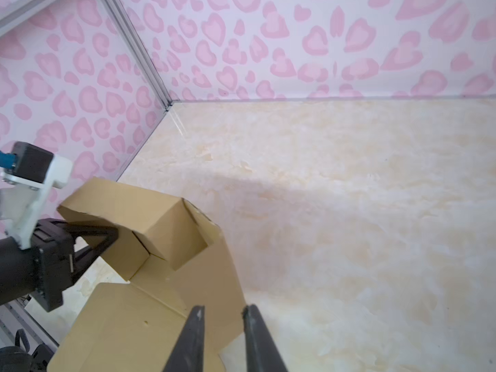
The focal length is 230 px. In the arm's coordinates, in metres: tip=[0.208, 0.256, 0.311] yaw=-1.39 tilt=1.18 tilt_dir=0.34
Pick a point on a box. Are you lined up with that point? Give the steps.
Box: at (168, 252)
Going straight down, the gripper lands at: (295, 366)
Error right in the picture ~ -0.078 m
Error up in the picture ~ 0.071 m
Picture right, in the arm's axes = (cos(yaw), sin(yaw)) = (cos(-1.39), sin(-1.39)) = (0.180, -0.984)
Picture up, in the arm's axes = (-sin(yaw), cos(yaw)) = (0.984, 0.180)
Move = error right * picture right + error up * picture up = -0.078 * (0.180, -0.984) + 0.071 * (0.984, 0.180) = (0.056, 0.090) m
Goal = tip + move = (0.208, 0.256) + (0.056, 0.090) = (0.264, 0.346) m
Length of the move = sqrt(0.056**2 + 0.090**2) = 0.106 m
Lined up (within 0.02 m)? 0.106 >= 0.02, so no
